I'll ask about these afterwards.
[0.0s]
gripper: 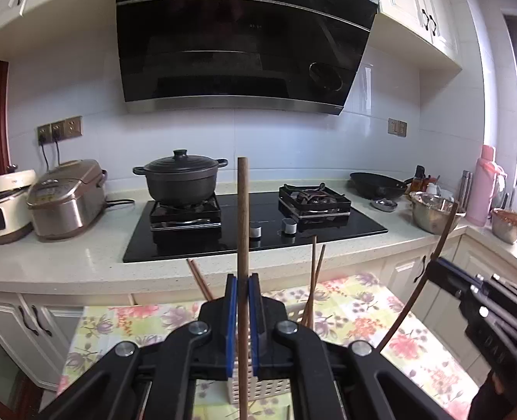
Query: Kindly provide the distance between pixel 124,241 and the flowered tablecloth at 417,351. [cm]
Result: about 80.2 cm
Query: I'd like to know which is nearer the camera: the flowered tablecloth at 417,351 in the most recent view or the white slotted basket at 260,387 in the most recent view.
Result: the white slotted basket
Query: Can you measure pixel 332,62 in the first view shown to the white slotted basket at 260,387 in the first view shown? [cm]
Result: about 102.1 cm
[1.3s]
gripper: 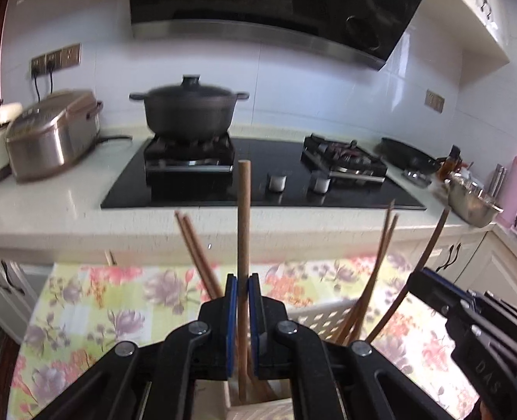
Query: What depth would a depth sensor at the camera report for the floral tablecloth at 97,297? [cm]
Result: about 31.7 cm
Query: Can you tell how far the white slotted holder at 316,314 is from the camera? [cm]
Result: about 21.0 cm
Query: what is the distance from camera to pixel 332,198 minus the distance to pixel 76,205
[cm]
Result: about 13.8 cm
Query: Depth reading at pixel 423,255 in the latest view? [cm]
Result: about 14.1 cm
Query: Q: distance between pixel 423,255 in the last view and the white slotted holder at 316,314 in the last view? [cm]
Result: about 11.7 cm
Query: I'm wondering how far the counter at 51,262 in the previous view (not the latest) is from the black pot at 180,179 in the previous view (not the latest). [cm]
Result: about 44.7 cm
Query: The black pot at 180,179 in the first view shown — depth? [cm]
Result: about 62.3 cm
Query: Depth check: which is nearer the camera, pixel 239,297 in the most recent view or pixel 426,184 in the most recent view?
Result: pixel 239,297 in the most recent view
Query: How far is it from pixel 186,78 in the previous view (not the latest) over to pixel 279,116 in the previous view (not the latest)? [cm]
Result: about 45.2 cm
